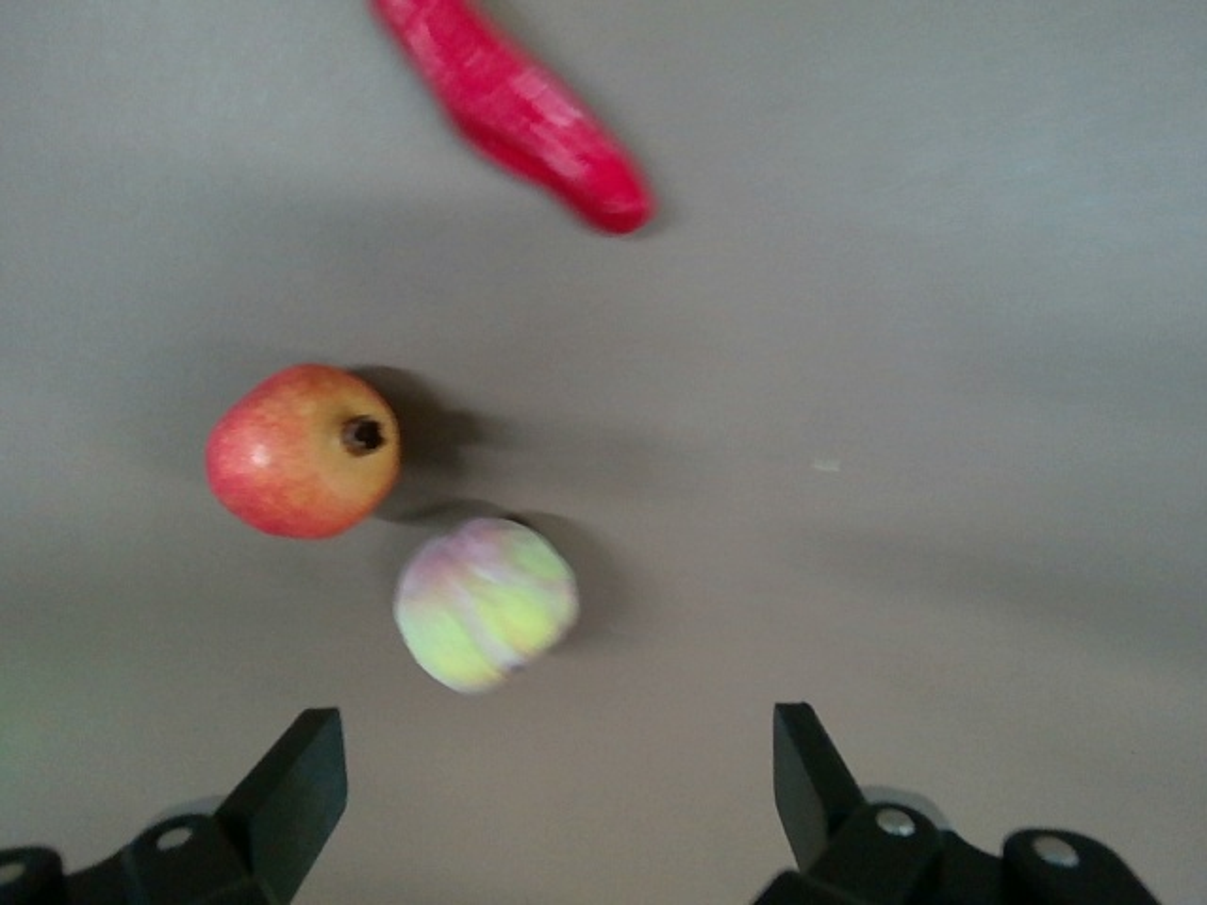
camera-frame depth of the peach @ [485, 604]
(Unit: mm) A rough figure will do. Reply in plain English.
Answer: The estimated depth of the peach @ [485, 604] from the camera is 304 millimetres.
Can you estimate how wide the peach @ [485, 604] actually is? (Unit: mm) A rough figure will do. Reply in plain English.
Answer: The estimated width of the peach @ [485, 604] is 76 millimetres.
